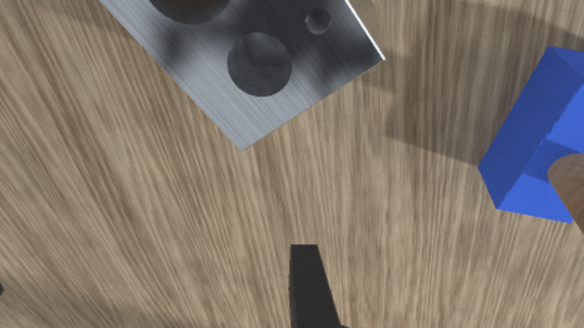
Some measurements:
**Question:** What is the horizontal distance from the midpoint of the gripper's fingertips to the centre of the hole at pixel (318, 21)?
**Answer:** 2.2 inches

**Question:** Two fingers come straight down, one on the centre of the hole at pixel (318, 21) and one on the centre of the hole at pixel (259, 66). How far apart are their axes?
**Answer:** 0.9 inches

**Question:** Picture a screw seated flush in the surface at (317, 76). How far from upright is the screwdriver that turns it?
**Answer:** 0 degrees

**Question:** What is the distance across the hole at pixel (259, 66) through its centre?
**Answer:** 0.8 inches

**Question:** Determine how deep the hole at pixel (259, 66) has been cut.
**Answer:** 1.0 inches

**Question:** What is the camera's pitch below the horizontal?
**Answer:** 55 degrees

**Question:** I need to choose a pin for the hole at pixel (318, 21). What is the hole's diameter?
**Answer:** 0.3 inches

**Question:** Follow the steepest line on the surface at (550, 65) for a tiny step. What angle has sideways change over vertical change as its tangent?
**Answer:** 0 degrees

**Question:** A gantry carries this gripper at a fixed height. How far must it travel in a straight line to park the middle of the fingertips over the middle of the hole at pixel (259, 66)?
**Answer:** 1.4 inches

